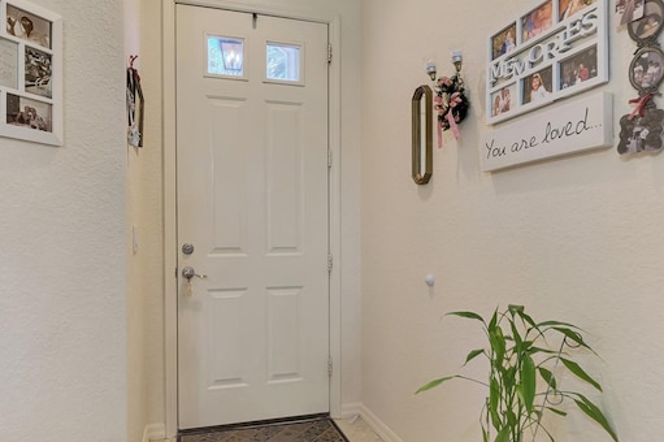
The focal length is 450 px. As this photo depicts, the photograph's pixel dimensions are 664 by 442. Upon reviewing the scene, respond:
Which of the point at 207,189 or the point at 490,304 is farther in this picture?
the point at 207,189

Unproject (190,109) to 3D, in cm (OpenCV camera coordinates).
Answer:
(-77, -60, 245)

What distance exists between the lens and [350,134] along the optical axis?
2758 millimetres

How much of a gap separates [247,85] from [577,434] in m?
2.21

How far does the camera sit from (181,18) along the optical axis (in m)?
2.45

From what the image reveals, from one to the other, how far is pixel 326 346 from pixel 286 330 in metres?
0.27

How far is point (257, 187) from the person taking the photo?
256cm

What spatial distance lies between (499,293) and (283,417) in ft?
5.22

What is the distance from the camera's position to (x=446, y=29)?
1935 mm

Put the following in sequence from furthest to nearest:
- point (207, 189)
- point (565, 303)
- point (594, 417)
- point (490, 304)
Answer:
point (207, 189), point (490, 304), point (565, 303), point (594, 417)

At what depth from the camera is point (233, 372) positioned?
98.1 inches

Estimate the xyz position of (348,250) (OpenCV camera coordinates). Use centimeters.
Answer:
(10, 18, 274)

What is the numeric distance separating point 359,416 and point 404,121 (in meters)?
1.73

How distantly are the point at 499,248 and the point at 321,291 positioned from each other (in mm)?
1300

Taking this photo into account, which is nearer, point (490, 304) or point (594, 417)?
point (594, 417)

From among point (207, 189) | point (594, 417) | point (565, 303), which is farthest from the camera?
point (207, 189)

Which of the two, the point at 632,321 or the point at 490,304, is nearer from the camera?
the point at 632,321

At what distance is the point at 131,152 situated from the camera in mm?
1779

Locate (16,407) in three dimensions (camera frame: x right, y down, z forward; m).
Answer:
(-0.87, 0.51, 1.17)

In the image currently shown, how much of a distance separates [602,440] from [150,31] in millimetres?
2596

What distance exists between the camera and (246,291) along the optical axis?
8.30 feet

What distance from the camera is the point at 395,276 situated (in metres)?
2.31

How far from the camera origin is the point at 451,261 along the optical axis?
186 cm
